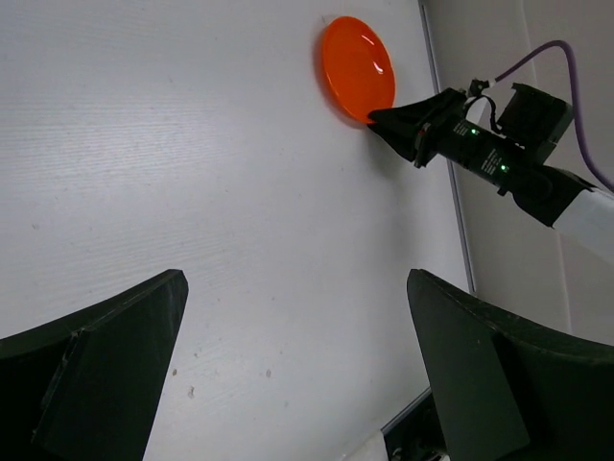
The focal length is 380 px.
extra depth of the surface at (336,66) over the surface at (507,151): 0.075 metres
estimated 3D distance, the surface at (192,165) to the surface at (507,151): 0.356 metres
the surface at (424,379) observed depth: 0.609 metres
the surface at (290,304) z distance from camera: 0.444 metres
the surface at (67,141) camera range: 0.307 metres
